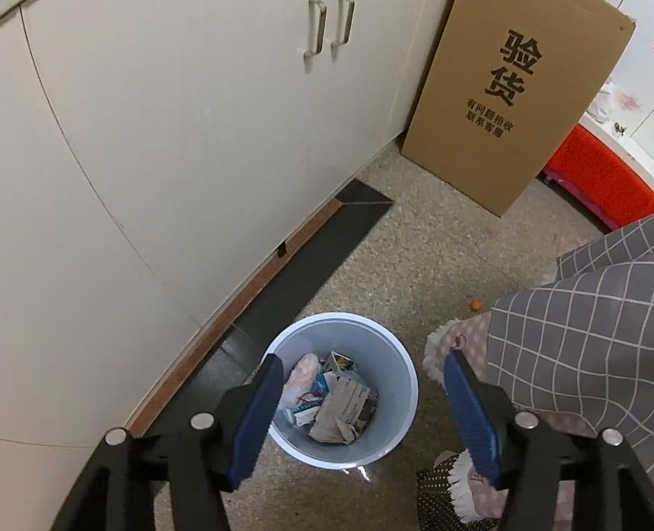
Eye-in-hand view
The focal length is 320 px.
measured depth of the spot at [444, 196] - 99.5 centimetres
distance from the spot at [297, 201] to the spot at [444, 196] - 55.1 centimetres
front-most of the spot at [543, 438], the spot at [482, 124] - The spot at [543, 438]
